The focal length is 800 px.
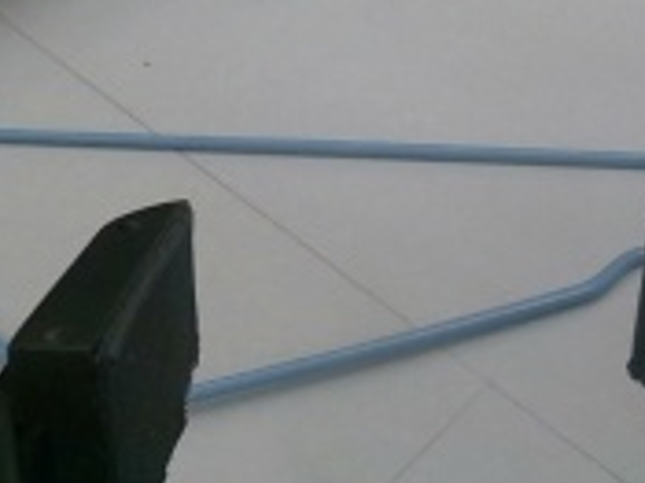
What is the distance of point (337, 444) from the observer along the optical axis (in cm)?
19.7

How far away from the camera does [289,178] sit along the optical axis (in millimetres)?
257

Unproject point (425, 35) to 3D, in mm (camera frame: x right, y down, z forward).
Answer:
(38, -76, 292)

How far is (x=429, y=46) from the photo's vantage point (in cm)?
28.8

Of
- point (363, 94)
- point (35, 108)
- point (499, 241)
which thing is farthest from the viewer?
point (35, 108)

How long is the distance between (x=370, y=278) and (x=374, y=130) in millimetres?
60

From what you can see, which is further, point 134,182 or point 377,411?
point 134,182

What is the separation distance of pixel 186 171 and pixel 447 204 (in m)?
0.09

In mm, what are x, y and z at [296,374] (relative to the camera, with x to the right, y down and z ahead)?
(-6, 34, 210)

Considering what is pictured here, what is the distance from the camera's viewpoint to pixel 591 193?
0.768ft

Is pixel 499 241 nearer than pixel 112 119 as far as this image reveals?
Yes

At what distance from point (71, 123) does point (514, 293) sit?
17.1 centimetres

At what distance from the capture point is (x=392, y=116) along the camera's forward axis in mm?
268

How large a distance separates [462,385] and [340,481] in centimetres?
3.8

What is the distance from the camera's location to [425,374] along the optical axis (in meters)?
0.20

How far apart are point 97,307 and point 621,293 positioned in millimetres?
167

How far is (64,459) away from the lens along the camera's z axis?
0.07m

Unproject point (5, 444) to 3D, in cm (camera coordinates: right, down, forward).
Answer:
(-2.5, 1.6, 6.6)

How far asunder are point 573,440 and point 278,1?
209 millimetres

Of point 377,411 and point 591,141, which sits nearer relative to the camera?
point 377,411

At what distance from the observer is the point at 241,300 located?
229 mm

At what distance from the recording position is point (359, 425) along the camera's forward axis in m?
0.20

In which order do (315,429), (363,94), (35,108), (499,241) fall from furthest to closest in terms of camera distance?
(35,108), (363,94), (499,241), (315,429)
